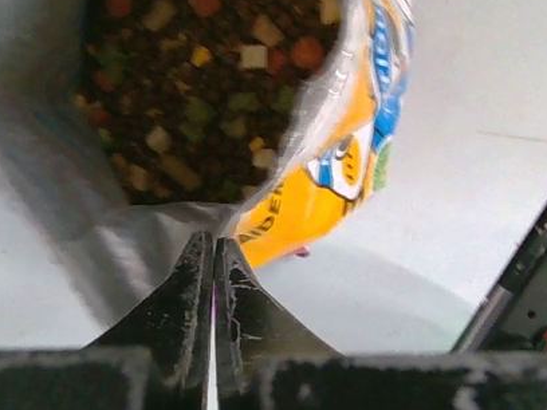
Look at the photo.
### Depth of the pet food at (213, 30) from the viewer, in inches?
11.5 inches

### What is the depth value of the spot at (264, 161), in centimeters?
31.3 centimeters

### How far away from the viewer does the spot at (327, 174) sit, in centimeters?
24.1 centimeters

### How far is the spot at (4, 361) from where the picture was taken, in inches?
1.3 inches

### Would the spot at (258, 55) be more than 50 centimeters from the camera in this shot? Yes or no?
no

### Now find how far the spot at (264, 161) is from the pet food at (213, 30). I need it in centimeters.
7.4 centimeters

